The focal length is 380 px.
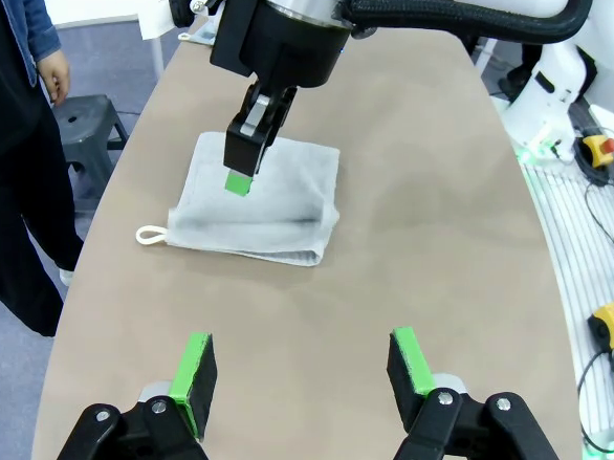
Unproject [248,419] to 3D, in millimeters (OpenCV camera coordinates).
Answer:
(-52, 171, 311)

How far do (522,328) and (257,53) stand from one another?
40.6 cm

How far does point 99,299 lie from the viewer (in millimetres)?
354

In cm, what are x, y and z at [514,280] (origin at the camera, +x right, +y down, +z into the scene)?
(26.4, 6.2, 43.0)

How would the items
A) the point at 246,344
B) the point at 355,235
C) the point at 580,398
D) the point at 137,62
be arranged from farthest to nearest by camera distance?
the point at 137,62
the point at 580,398
the point at 355,235
the point at 246,344

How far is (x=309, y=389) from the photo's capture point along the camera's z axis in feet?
1.09

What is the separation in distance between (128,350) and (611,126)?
53.87 inches

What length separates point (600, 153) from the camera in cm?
77.7

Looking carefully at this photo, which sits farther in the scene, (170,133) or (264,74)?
(170,133)

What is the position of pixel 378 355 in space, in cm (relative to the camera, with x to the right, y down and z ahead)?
(7.2, 12.5, 36.0)

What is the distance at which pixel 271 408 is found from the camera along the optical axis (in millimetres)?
319

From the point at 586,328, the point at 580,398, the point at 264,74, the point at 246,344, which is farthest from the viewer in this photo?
the point at 586,328

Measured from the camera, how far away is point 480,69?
1.89 meters

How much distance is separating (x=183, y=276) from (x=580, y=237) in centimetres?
79.1

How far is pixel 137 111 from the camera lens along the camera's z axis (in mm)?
1794

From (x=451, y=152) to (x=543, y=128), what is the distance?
1.291 feet

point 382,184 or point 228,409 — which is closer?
point 228,409

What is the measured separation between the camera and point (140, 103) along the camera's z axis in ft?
6.00

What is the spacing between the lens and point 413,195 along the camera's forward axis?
48.2 cm

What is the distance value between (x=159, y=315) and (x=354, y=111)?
1.328 ft

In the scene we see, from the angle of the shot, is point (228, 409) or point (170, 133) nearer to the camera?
point (228, 409)

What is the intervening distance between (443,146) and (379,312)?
30.1 centimetres

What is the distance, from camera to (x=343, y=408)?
0.33m
